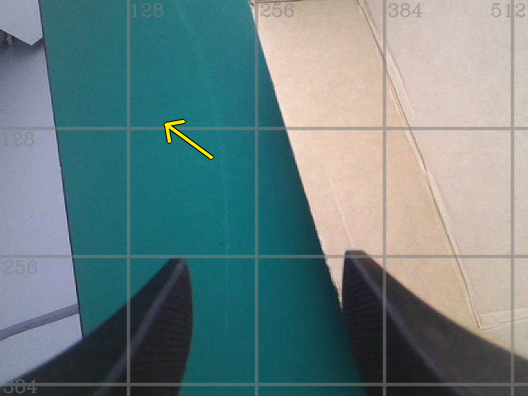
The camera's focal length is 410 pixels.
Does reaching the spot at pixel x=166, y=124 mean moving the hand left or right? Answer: left
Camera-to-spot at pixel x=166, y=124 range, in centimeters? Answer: 42.1
